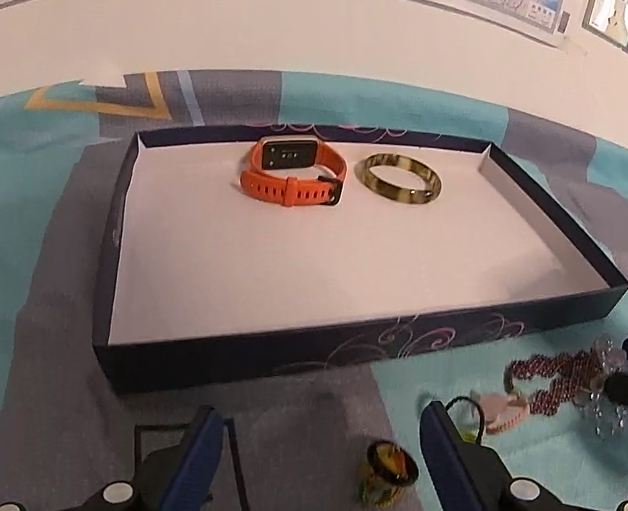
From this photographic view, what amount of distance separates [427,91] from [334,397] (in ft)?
1.107

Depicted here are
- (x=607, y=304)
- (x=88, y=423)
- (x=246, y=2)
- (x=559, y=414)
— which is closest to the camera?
(x=88, y=423)

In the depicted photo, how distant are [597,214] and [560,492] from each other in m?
0.313

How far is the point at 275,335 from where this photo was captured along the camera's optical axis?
0.466ft

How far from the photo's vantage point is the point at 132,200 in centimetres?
23.5

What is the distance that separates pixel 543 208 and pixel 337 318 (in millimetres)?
204

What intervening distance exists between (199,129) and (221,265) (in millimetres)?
118

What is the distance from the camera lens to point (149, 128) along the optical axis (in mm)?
341

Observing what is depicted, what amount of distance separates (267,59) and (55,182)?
0.213 metres

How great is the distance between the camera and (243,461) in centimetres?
13.3

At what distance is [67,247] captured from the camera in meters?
0.202

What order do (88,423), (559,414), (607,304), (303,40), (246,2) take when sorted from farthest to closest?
(303,40)
(246,2)
(607,304)
(559,414)
(88,423)

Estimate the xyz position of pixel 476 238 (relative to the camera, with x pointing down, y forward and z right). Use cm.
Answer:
(-1.4, 26.2, 11.1)

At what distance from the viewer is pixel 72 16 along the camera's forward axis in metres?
0.271

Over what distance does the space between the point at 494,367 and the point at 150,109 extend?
1.104 ft

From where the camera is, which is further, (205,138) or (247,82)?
(247,82)

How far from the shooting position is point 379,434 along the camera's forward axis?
0.148 m

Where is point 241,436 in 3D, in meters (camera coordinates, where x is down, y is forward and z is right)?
(0.067, 0.140, -0.028)

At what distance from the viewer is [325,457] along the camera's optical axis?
13.8 centimetres

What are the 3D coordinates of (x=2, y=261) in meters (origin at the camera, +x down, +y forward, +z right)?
(-0.003, 0.189, -0.184)

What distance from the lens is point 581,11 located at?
0.337 metres

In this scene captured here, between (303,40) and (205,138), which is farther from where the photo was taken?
(303,40)
